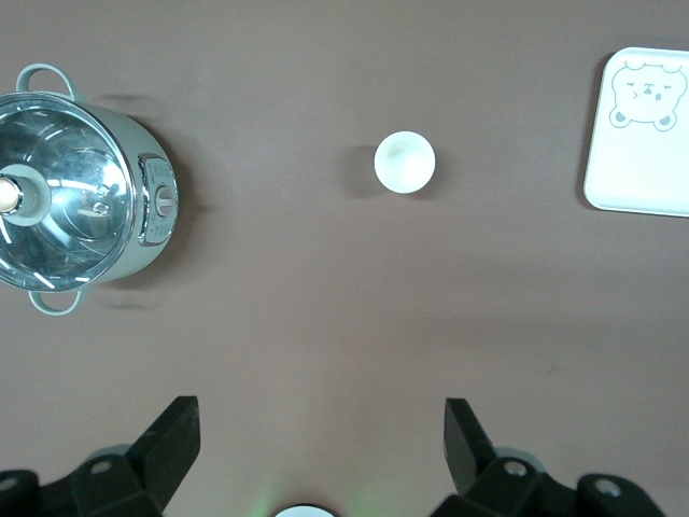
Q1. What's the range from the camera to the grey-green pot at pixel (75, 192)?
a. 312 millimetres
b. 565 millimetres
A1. b. 565 millimetres

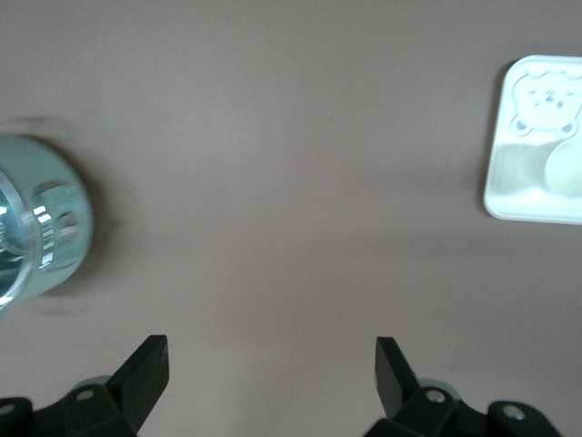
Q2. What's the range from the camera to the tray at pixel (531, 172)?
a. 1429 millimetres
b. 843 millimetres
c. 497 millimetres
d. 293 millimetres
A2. c. 497 millimetres

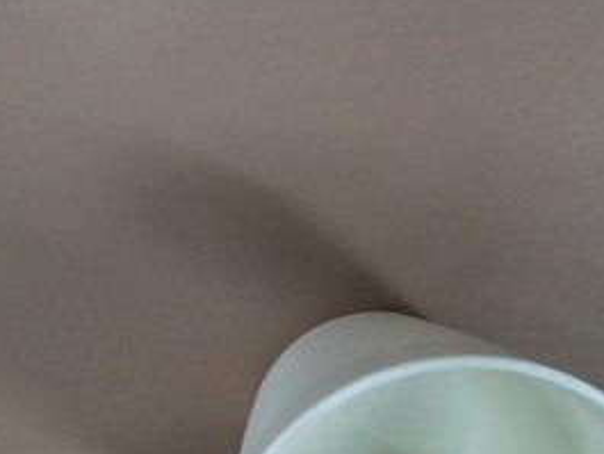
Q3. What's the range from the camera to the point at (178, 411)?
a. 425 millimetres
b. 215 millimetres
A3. b. 215 millimetres

